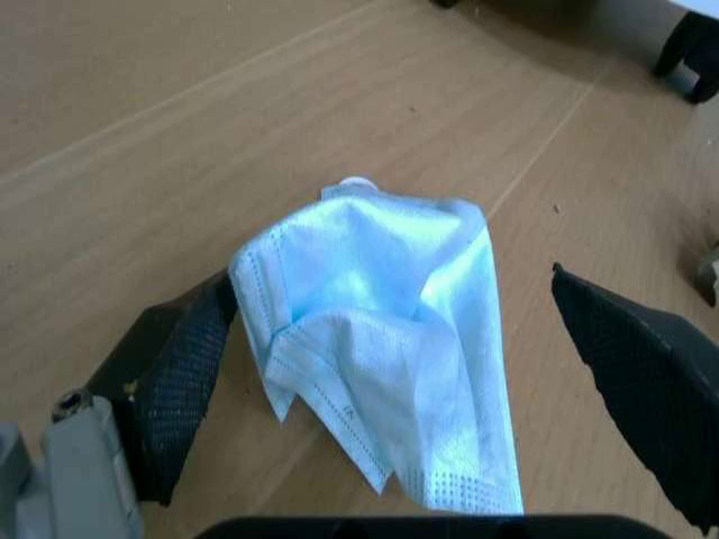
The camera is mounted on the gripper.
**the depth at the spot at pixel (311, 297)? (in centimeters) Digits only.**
12

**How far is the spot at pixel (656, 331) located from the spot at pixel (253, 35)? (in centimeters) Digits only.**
24

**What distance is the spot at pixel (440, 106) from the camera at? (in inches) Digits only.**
10

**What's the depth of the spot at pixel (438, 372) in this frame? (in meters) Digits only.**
0.13

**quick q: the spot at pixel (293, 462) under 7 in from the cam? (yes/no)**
Yes.

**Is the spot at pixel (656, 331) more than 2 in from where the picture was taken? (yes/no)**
Yes.

